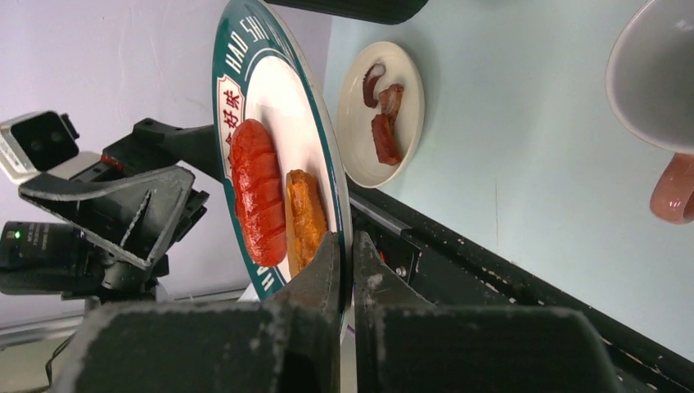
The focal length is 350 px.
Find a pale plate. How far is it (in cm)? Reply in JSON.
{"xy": [371, 173], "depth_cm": 51.4}
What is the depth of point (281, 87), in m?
0.185
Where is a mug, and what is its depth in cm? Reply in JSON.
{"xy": [649, 78], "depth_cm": 17.7}
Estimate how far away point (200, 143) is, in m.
0.324
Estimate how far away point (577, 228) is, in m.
0.288
